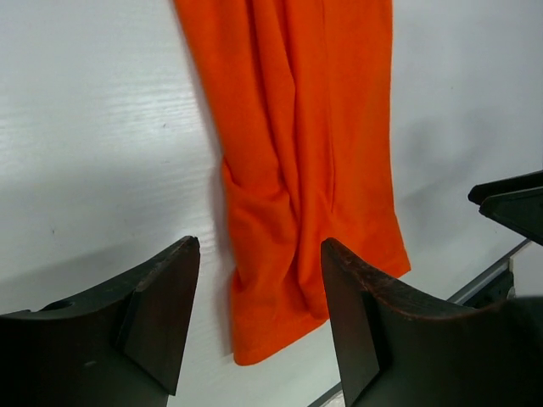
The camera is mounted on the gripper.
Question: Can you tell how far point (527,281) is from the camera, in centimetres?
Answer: Its depth is about 52.5cm.

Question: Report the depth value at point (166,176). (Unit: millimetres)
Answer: It's 185mm away.

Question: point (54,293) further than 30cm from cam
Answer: No.

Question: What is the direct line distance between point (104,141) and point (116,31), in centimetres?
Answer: Roughly 5.5cm.

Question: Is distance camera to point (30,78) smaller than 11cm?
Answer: No.

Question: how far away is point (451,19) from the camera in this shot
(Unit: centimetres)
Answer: Around 34.4cm.

